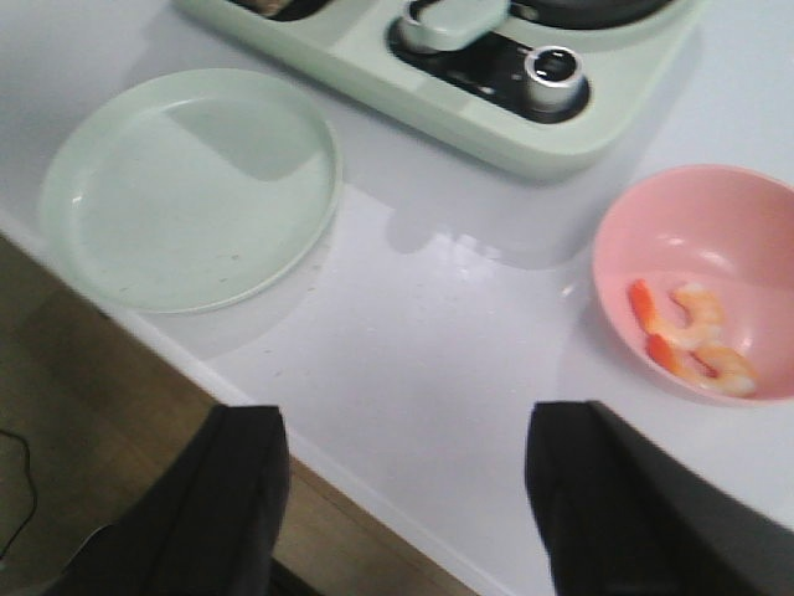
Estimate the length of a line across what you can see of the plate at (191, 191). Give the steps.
Physical span ≈ 18.6 cm
Opposite edges: (42, 231), (338, 152)
Apparent span = √((338 − 42)² + (231 − 152)²) = 306 px
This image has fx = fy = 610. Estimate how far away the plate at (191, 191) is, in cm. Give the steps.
Distance = focal length × physical span / apparent span = 610 × 18.6 / 306 = 37.1 cm
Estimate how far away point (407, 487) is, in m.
0.32
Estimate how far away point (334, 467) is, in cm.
32.6
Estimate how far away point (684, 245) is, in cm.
35.6
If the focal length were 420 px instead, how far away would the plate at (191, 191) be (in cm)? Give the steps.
Distance = focal length × physical span / apparent span = 420 × 18.6 / 306 = 25.5 cm
